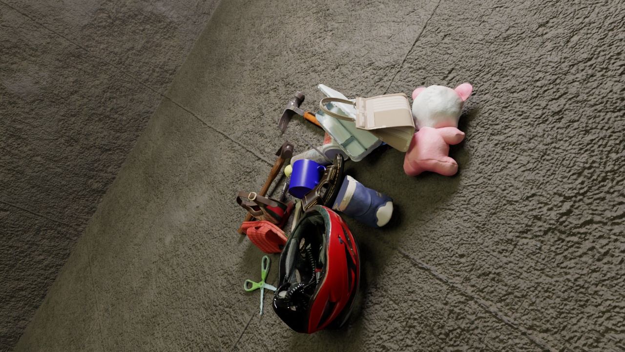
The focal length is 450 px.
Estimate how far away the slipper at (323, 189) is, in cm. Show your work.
Edge pixels: (343, 159), (303, 211)
Physical size across the line of sight ~ 16.4 cm
Apparent size = sqrt((343 - 303)**2 + (211 - 159)**2) = 66 px
Depth = focal length * physical size / apparent size = 450 * 16.4 / 66 = 111.8 cm
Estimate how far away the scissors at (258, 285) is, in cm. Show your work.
Edge pixels: (267, 255), (259, 315)
Physical size across the line of sight ~ 16.3 cm
Apparent size = sqrt((267 - 259)**2 + (315 - 255)**2) = 61 px
Depth = focal length * physical size / apparent size = 450 * 16.3 / 61 = 120.2 cm
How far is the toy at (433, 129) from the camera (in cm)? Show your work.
Edge pixels: (443, 86), (432, 171)
Physical size across the line of sight ~ 18.3 cm
Apparent size = sqrt((443 - 432)**2 + (171 - 86)**2) = 86 px
Depth = focal length * physical size / apparent size = 450 * 18.3 / 86 = 95.8 cm
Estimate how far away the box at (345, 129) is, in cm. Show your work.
Edge pixels: (318, 85), (368, 154)
Physical size across the line of sight ~ 20.9 cm
Apparent size = sqrt((368 - 318)**2 + (154 - 85)**2) = 85 px
Depth = focal length * physical size / apparent size = 450 * 20.9 / 85 = 110.6 cm
